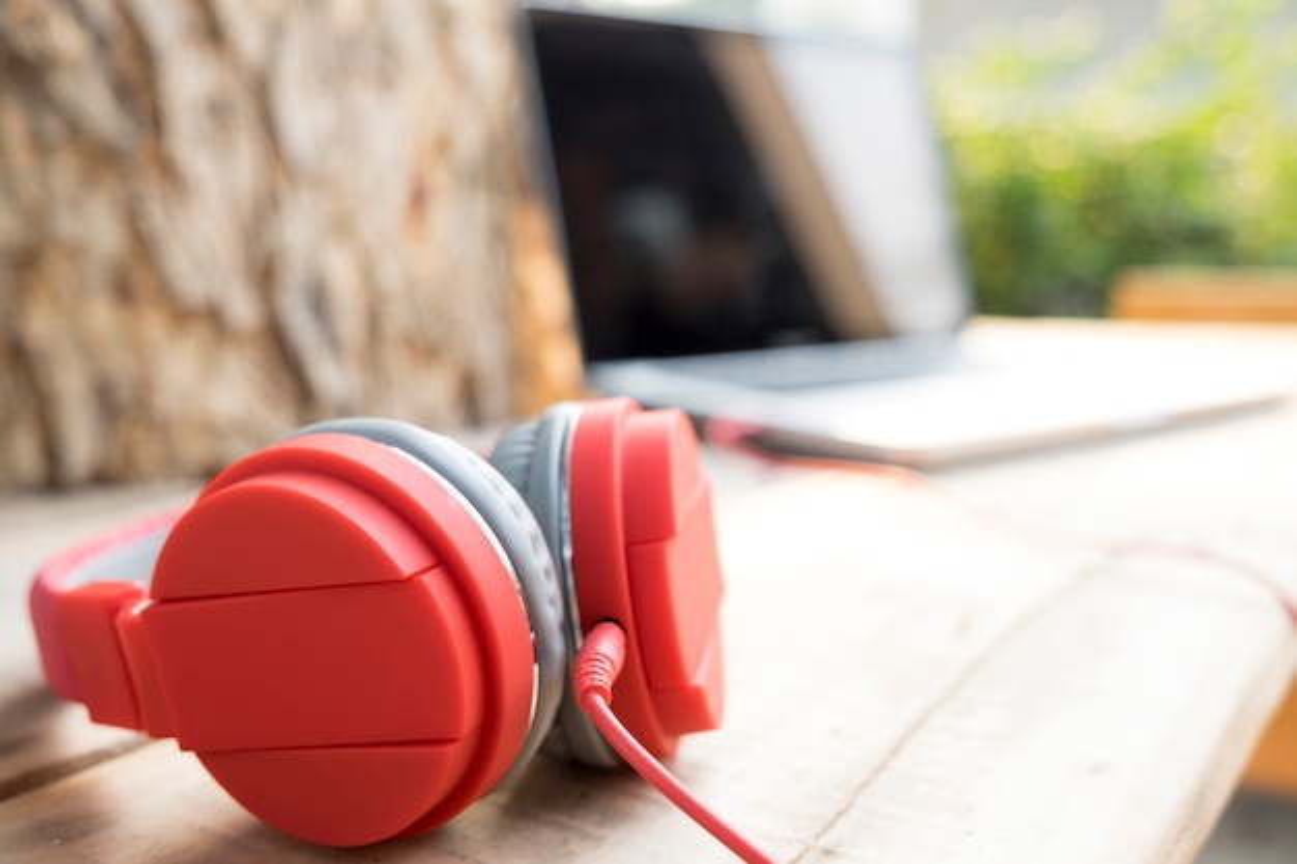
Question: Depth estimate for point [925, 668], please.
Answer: It's 0.456m away.

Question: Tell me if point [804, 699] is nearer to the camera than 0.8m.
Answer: yes

